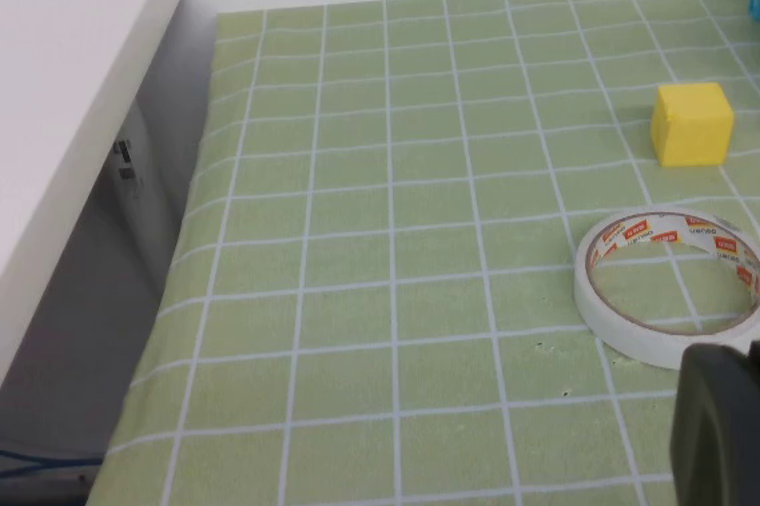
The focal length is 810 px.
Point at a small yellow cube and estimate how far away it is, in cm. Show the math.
Location: (692, 114)
Edges: (652, 124), (732, 124)
Span in pixels = 732 − 652 = 80 px
Real span ≈ 4.8 cm
Distance from the camera = focal length × real span ÷ span in pixels = 810 × 4.8 ÷ 80 = 48.6 cm
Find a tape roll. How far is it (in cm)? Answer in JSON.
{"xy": [660, 347], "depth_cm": 38.5}
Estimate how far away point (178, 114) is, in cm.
79.0
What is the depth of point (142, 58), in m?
0.594
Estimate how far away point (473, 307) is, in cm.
42.9
